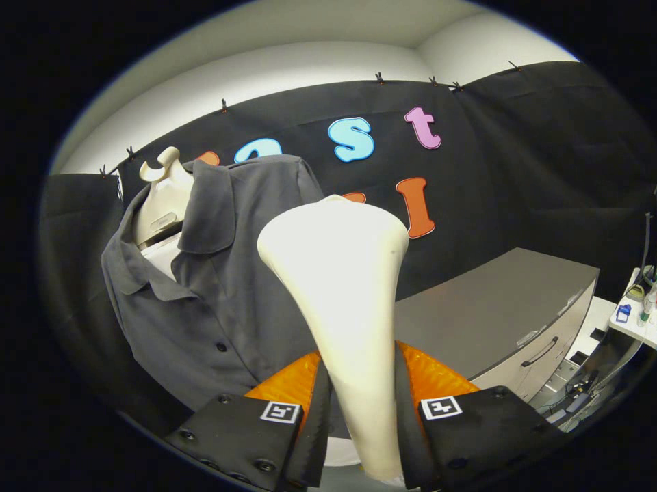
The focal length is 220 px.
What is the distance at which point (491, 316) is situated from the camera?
13.49 inches

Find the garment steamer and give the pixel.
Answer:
(341,301)

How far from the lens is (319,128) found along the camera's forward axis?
90.6 cm

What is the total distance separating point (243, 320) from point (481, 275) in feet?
1.89

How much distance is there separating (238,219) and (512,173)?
140.1cm

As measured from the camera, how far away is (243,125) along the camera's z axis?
86.4 centimetres

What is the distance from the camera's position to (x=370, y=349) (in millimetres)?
103

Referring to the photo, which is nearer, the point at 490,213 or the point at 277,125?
the point at 277,125

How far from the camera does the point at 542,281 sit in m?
0.35

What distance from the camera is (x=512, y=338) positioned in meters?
0.26

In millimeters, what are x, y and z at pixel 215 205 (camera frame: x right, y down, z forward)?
(-143, -59, 252)

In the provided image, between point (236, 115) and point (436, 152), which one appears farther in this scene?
point (436, 152)

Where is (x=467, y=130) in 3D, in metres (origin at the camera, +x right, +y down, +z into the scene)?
(0.823, -0.849, 1.017)

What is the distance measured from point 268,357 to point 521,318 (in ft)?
1.51

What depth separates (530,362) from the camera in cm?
23.3

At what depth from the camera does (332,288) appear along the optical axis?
110 millimetres

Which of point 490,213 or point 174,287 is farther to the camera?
point 490,213

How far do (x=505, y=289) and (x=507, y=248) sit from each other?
101.2 centimetres
